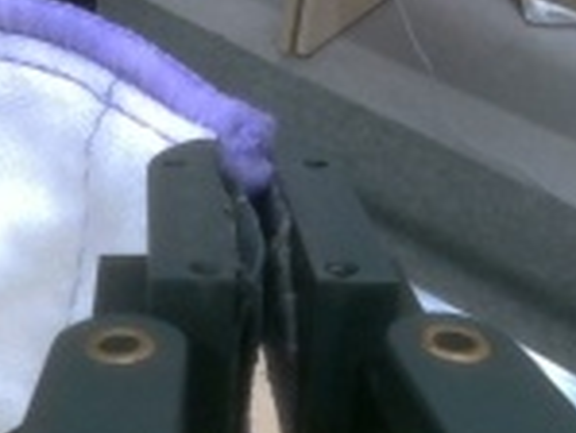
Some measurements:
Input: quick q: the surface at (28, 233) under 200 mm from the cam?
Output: Yep.
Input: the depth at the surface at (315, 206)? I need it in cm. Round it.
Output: Approx. 9 cm.
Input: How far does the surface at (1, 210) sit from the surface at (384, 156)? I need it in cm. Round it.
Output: Approx. 155 cm.
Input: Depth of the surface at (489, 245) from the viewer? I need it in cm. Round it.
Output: Approx. 154 cm.
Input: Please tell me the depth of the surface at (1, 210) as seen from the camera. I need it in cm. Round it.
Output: Approx. 14 cm.
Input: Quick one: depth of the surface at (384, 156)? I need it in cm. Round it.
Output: Approx. 166 cm.
